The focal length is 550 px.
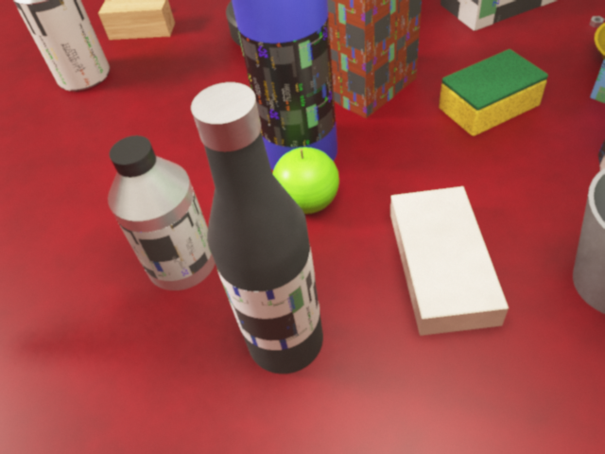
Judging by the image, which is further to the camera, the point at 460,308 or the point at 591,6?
the point at 591,6

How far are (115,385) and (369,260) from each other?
0.746 feet

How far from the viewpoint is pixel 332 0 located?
1.685 ft

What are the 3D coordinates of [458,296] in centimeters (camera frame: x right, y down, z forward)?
(11.7, 5.2, 40.8)

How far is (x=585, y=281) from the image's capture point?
0.411m

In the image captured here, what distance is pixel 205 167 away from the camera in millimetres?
565

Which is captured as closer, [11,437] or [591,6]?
[11,437]

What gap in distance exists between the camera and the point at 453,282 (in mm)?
416

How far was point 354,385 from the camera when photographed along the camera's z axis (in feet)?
1.316

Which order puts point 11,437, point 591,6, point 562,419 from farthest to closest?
point 591,6 → point 11,437 → point 562,419

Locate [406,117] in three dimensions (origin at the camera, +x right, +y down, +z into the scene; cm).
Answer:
(11.2, -11.7, 58.3)

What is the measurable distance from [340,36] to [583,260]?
303mm

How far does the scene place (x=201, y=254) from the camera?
1.500 feet

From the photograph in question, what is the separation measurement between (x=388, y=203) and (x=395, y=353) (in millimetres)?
151

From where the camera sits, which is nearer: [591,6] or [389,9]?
[389,9]

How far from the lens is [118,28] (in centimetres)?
73.3

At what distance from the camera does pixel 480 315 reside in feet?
1.324

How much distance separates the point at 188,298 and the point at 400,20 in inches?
13.29

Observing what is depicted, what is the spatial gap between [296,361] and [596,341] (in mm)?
223

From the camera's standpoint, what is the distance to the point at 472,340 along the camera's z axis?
41.4 cm

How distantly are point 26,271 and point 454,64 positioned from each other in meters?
0.504

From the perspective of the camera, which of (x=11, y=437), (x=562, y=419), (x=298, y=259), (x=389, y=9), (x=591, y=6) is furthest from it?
(x=591, y=6)

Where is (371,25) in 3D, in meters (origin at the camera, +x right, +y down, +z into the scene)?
(0.065, -0.189, 0.511)
